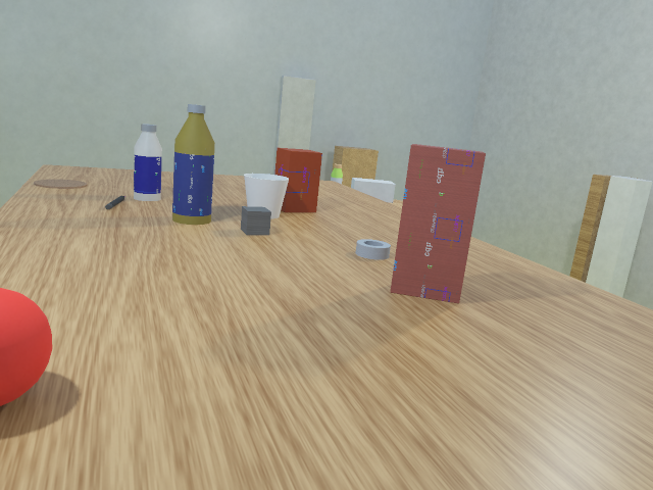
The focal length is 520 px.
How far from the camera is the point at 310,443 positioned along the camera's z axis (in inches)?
13.39

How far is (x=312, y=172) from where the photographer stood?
3.628ft

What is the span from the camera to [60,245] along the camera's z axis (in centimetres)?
70.5

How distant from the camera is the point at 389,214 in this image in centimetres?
120.8

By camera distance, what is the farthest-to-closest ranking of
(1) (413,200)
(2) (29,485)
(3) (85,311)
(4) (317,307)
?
(1) (413,200) > (4) (317,307) > (3) (85,311) > (2) (29,485)

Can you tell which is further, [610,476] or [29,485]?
[610,476]

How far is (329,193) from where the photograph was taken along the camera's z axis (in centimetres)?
143.9

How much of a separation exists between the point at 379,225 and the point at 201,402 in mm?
748

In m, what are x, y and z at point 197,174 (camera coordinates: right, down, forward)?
(-0.220, -0.121, 0.884)

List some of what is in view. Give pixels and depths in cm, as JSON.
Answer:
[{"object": "box", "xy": [437, 222], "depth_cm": 62.6}, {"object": "block", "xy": [255, 221], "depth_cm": 87.2}]

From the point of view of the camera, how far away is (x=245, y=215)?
87.8cm

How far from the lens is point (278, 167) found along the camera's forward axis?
1118 millimetres

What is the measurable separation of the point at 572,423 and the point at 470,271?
414mm

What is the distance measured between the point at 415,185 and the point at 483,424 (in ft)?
1.027

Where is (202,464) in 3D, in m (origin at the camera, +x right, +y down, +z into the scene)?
(-0.074, 0.131, 0.309)

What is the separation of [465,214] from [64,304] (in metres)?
0.448

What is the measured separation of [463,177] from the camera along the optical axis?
60.9 centimetres

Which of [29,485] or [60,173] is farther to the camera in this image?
[60,173]
